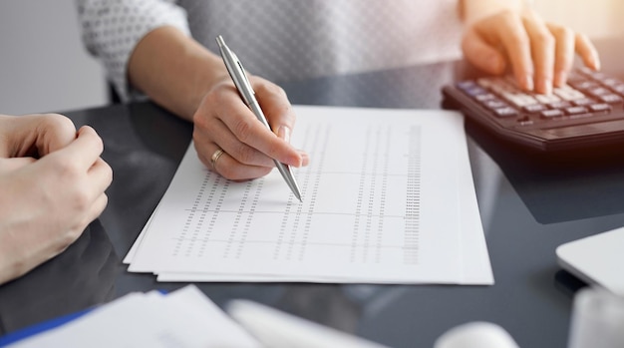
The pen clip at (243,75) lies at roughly 826 mm from the camera.
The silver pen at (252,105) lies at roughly 817 mm from the camera.
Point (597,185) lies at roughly 803 mm from the camera.
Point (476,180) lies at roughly 814 mm from the camera.
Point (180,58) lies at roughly 981 mm from the camera.
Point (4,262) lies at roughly 689 mm from the camera.
